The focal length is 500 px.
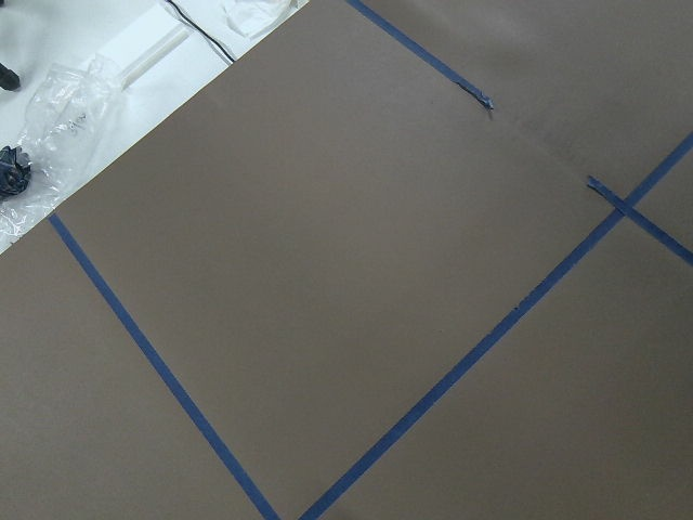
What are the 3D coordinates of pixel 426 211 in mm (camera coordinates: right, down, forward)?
(74, -48, 472)

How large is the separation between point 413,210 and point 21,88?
64.2 cm

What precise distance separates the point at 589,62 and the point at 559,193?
0.487ft

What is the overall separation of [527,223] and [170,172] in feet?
1.169

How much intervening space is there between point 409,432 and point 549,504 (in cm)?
11.6

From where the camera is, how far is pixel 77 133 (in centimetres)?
66.4

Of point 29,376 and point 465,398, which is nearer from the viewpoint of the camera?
point 465,398

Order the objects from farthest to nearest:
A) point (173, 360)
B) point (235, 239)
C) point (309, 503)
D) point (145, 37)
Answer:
point (145, 37)
point (235, 239)
point (173, 360)
point (309, 503)

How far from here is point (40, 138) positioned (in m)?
0.654

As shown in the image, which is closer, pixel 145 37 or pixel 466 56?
pixel 466 56

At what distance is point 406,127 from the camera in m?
0.503

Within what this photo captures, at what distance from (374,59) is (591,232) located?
0.281m

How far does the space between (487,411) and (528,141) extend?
25.4cm

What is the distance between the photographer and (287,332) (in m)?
0.452

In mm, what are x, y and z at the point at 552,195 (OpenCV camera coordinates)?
(188, -62, 461)

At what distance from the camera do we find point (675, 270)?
1.398 feet

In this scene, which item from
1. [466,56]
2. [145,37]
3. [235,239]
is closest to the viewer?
[235,239]

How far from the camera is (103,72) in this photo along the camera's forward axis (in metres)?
0.703

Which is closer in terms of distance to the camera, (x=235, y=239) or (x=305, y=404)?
(x=305, y=404)

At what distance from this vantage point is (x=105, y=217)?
1.685 ft

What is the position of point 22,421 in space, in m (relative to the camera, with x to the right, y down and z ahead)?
(-0.296, 0.145, 0.456)

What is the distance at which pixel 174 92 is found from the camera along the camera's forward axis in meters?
0.687

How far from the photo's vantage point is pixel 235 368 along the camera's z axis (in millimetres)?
447
